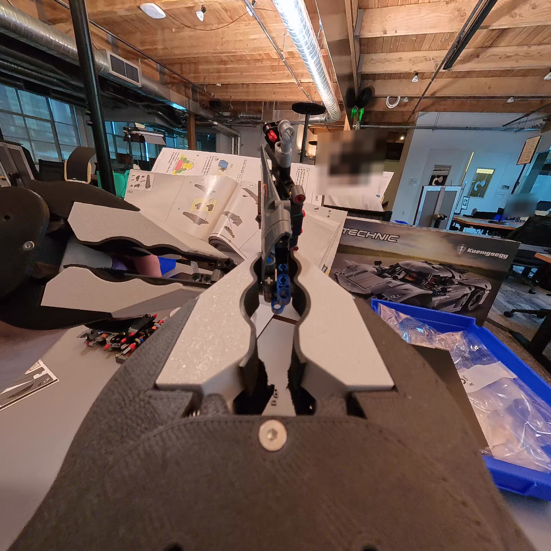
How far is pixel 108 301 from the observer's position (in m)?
0.136

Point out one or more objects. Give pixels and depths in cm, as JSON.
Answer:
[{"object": "upright grey-and-black panelled lego subassembly", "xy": [275, 226], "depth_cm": 11.3}]

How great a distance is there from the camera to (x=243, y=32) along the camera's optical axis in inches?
152.47

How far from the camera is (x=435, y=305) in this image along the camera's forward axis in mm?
504

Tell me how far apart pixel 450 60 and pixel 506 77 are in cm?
212.5

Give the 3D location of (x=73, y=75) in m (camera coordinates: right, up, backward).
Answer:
(-3.996, 3.950, -4.575)

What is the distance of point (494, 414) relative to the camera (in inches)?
13.19

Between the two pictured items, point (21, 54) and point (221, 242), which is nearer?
point (221, 242)

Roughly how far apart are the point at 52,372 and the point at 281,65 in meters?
6.416

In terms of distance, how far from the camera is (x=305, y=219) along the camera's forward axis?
518 millimetres

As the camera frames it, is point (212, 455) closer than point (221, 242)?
Yes

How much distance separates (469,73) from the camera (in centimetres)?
456.5

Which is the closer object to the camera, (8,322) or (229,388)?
(229,388)

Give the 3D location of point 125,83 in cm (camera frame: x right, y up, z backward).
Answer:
(-299.3, 384.2, -462.3)

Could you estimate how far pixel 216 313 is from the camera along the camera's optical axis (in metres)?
0.086

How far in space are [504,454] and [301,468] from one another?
419 millimetres

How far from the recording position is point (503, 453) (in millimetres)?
292

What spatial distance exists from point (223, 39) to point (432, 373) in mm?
5788
